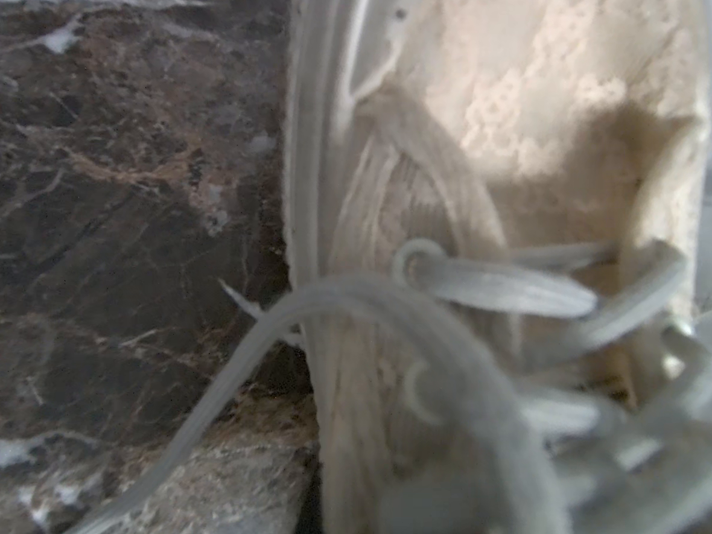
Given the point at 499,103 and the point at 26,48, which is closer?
the point at 499,103

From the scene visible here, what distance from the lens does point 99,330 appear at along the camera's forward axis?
119 mm

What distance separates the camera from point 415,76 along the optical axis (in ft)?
0.201

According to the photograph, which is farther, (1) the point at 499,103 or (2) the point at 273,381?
(2) the point at 273,381

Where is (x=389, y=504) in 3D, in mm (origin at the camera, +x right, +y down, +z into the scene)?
(4, 29, 54)

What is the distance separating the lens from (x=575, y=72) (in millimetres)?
73

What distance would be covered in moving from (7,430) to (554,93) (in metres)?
0.155

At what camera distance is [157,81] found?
0.424 feet

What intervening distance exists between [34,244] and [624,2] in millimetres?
151

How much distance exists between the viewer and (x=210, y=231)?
0.130 m

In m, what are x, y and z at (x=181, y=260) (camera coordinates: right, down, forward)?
(-0.055, -0.002, 0.127)

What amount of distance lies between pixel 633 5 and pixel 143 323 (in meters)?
0.136

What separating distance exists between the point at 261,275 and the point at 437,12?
94 mm

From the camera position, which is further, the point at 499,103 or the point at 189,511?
the point at 189,511

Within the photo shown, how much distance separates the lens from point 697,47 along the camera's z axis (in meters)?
0.074

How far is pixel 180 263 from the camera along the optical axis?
12.7 cm

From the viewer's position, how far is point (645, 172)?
0.077 m

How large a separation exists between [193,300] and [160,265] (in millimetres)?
14

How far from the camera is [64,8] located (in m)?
0.123

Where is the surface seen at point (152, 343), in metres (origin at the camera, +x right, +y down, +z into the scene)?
(-0.062, 0.022, 0.123)
